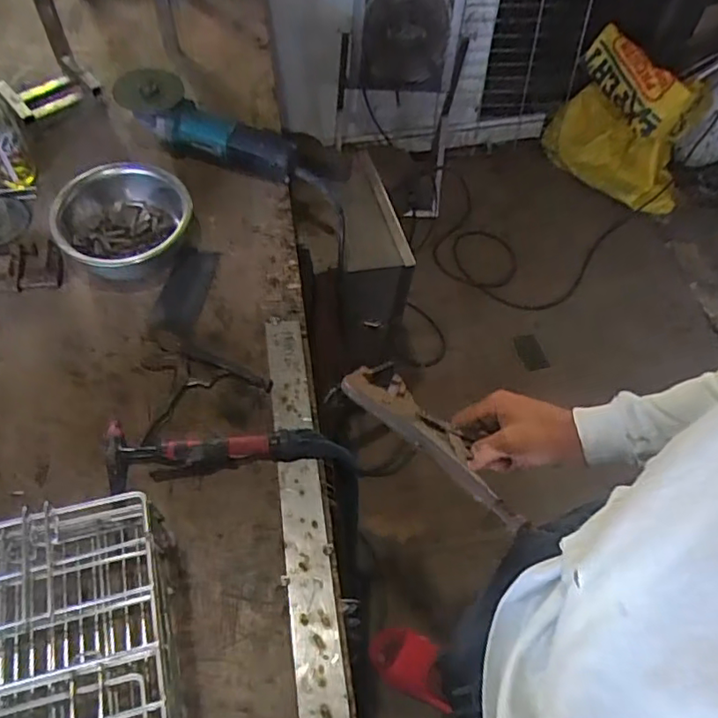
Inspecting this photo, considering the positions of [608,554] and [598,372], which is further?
[598,372]

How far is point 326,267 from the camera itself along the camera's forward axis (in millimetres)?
988

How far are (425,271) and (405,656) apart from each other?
1126 millimetres

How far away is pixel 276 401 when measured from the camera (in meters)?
0.69

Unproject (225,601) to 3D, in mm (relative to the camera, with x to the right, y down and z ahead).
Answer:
(-138, 248, 570)

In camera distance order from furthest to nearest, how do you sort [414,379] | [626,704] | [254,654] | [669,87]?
[669,87] → [414,379] → [254,654] → [626,704]

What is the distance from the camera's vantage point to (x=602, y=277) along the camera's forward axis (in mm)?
1936

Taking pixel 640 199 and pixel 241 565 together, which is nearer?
pixel 241 565

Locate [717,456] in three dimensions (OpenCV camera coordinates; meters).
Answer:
(0.153, 0.042, 0.255)

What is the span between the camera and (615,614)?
27.4 centimetres

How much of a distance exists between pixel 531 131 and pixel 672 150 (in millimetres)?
538

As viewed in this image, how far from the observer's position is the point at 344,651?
0.55 meters

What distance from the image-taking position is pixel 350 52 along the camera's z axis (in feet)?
6.72

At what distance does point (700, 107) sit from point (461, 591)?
68.89 inches

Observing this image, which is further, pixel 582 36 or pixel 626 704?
pixel 582 36

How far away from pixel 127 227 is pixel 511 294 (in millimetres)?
1369

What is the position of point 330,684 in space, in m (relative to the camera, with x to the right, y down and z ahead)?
(-0.027, 0.310, 0.532)

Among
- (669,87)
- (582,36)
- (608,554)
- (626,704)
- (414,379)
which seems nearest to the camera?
(626,704)

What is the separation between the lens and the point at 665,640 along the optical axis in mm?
251

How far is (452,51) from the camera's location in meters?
1.96

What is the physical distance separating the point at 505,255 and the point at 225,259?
1.34 metres

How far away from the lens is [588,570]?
29.5 centimetres

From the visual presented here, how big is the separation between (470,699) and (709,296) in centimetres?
139.1
